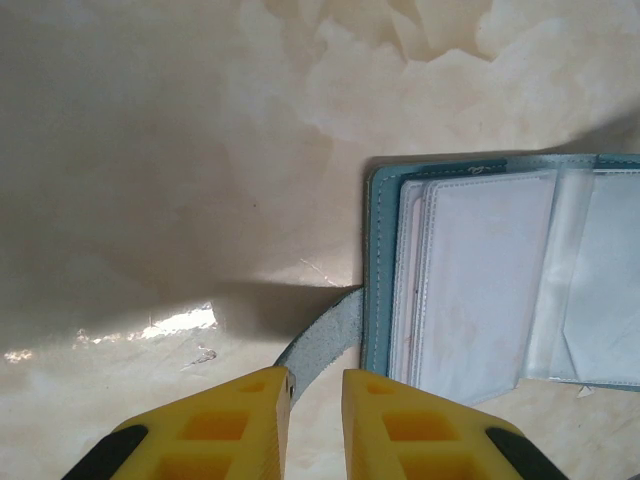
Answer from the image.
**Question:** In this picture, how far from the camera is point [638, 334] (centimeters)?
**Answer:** 17.0

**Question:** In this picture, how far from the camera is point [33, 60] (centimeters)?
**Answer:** 8.5

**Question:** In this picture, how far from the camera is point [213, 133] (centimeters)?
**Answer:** 10.4

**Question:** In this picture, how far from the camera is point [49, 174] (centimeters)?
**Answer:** 9.2

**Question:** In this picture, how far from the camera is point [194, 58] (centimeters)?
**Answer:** 9.7

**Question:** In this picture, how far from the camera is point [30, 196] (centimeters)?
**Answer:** 9.2

